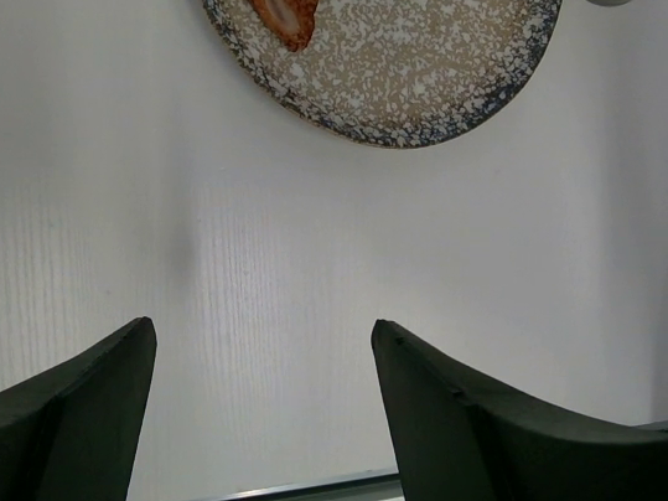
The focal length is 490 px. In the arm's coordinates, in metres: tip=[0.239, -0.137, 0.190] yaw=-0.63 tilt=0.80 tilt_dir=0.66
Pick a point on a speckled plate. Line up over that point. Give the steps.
Speckled plate: pixel (418, 55)
Spot straight below the gripper: (197, 271)
Gap right in the image ≈ 0.152 m
Gap up in the image ≈ 0.150 m
Image right, in the arm's axes = (cos(yaw), sin(yaw)) = (cos(-0.63), sin(-0.63)) = (0.808, -0.589)
Image up, in the arm's axes = (-sin(yaw), cos(yaw)) = (0.589, 0.808)
Move = gap right × image right + gap up × image up = 0.152 × (0.808, -0.589) + 0.150 × (0.589, 0.808) = (0.211, 0.032) m
New position = tip + move = (0.239, -0.137) + (0.211, 0.032) = (0.450, -0.105) m
Length of the move = √(0.211² + 0.032²) = 0.213 m
Lined up already (within 0.02 m)? 0.213 ≥ 0.02, so no
